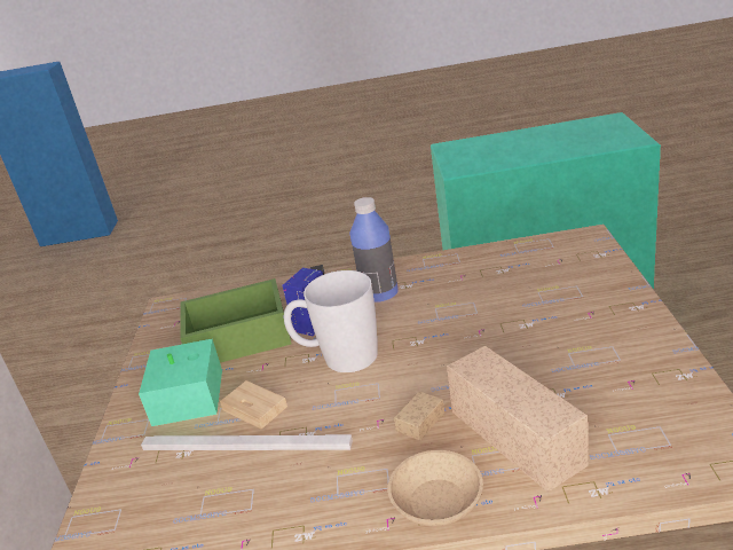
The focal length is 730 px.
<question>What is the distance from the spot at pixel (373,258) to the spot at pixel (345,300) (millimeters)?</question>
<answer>101</answer>
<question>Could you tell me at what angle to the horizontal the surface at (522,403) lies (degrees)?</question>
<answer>0</answer>
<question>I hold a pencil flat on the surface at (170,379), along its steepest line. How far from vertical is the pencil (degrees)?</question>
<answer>90</answer>
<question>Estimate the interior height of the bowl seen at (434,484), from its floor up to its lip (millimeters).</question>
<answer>23</answer>
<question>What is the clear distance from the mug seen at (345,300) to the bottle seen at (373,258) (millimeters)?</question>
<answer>93</answer>
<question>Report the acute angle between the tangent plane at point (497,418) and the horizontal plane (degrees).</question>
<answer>90</answer>
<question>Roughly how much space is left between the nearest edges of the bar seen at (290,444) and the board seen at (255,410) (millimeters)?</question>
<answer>22</answer>
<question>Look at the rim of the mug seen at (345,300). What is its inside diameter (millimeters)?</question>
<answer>88</answer>
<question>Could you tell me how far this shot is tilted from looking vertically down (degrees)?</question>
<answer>60</answer>
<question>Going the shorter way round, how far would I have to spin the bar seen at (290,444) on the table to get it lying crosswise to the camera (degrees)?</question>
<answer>9</answer>
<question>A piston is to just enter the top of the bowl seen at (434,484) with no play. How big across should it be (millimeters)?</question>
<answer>93</answer>
